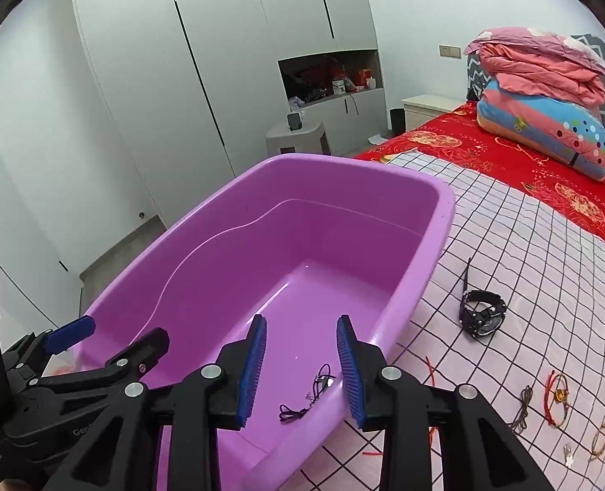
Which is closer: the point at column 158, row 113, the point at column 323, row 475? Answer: the point at column 323, row 475
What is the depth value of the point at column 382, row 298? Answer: 34.4 cm
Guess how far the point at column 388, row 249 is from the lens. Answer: 30.2 cm
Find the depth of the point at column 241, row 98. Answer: 128.7 cm
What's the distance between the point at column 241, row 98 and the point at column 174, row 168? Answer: 55.3 cm
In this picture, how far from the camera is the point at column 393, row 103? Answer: 193.9 cm
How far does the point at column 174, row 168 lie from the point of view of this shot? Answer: 125.6 cm
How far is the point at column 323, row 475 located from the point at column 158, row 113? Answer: 148.9 cm
